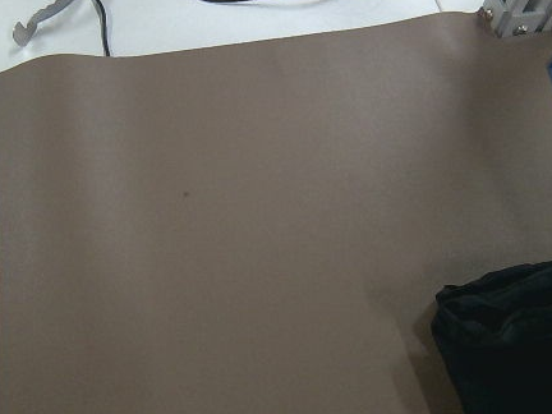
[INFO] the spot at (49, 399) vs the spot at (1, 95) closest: spot at (49, 399)
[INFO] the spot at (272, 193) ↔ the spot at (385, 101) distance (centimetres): 10.9
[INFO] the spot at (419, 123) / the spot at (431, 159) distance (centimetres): 2.9
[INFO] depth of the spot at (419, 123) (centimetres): 40.9
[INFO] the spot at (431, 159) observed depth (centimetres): 39.5
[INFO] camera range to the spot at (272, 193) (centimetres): 37.7
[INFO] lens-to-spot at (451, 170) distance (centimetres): 39.2
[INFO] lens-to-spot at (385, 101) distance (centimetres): 41.5
